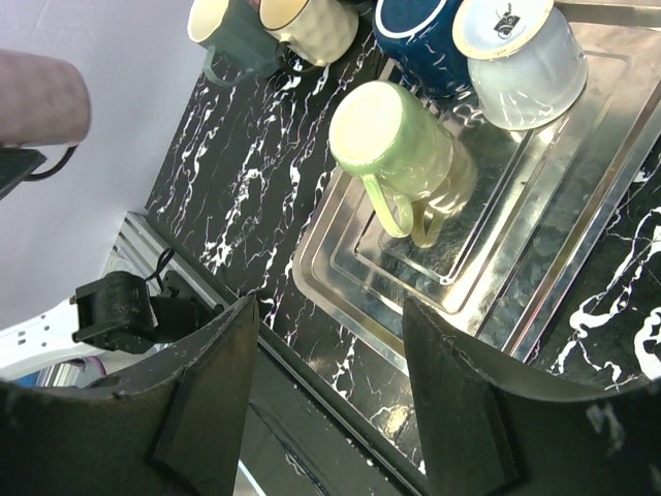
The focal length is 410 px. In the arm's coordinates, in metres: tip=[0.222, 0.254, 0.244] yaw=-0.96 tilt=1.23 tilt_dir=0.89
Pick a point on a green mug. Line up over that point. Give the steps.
Green mug: pixel (386, 140)
Spot straight below the gripper: (505, 335)
Gap right in the picture ≈ -0.046 m
Gap up in the picture ≈ 0.147 m
Picture right, in the arm's axes = (cos(yaw), sin(yaw)) = (cos(-0.96), sin(-0.96)) = (0.574, -0.819)
Picture up, in the arm's axes = (-sin(yaw), cos(yaw)) = (0.819, 0.574)
Move = gap right × picture right + gap up × picture up = -0.046 × (0.574, -0.819) + 0.147 × (0.819, 0.574) = (0.094, 0.122) m
Goal = tip + move = (0.222, 0.254) + (0.094, 0.122) = (0.316, 0.376) m
Length of the move = √(0.094² + 0.122²) = 0.154 m
Already lined up (within 0.02 m)? 0.154 ≥ 0.02, so no
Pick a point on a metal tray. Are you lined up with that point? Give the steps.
Metal tray: pixel (497, 273)
Spot straight below the gripper: (505, 335)
Gap right in the picture ≈ 0.000 m
Gap up in the picture ≈ 0.050 m
Picture right, in the arm's axes = (cos(yaw), sin(yaw)) = (cos(-0.96), sin(-0.96)) = (0.574, -0.819)
Picture up, in the arm's axes = (-sin(yaw), cos(yaw)) = (0.819, 0.574)
Move = gap right × picture right + gap up × picture up = 0.000 × (0.574, -0.819) + 0.050 × (0.819, 0.574) = (0.041, 0.029) m
Goal = tip + move = (0.222, 0.254) + (0.041, 0.029) = (0.263, 0.283) m
Length of the move = √(0.041² + 0.029²) = 0.050 m
Lined up (within 0.02 m)? 0.050 ≥ 0.02, so no
